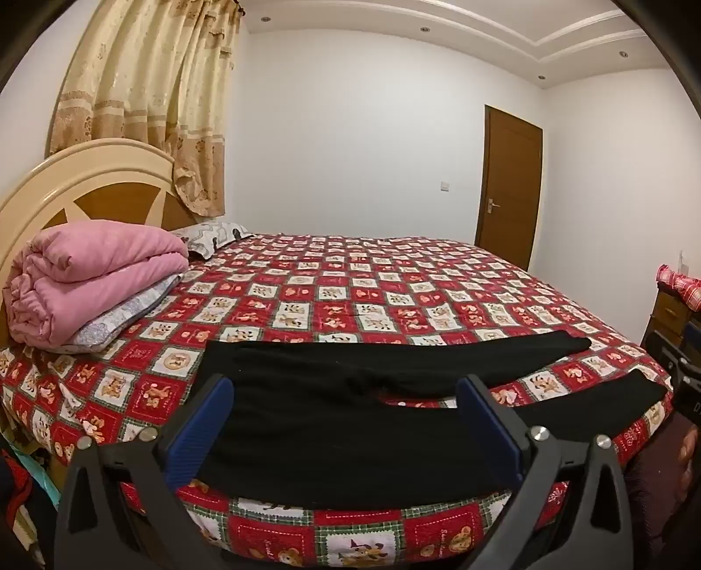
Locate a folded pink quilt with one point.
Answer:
(91, 275)

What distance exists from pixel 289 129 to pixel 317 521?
2678 mm

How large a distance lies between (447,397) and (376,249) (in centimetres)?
102.6

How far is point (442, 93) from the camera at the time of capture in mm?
2008

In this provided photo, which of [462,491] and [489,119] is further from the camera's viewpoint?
[489,119]

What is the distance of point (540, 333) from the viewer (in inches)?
22.00

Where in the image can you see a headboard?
(83,184)

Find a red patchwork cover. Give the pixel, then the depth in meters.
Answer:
[350,297], 0.719 meters

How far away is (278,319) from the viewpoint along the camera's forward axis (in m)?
0.589

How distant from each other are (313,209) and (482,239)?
1842 mm

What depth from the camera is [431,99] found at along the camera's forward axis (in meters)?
2.041

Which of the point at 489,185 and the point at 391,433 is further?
the point at 489,185

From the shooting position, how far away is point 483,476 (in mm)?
237

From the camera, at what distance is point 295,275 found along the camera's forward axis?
874mm

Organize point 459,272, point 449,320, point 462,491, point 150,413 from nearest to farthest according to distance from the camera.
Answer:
point 462,491
point 150,413
point 449,320
point 459,272

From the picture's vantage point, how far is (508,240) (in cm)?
263.5

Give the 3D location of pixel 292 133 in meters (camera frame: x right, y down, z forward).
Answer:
(-0.468, -1.544, 2.139)

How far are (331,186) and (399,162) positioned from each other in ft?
2.301

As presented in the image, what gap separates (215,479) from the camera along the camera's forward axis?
0.225 meters

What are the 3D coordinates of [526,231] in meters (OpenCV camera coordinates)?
(2.223, -0.803, 2.593)
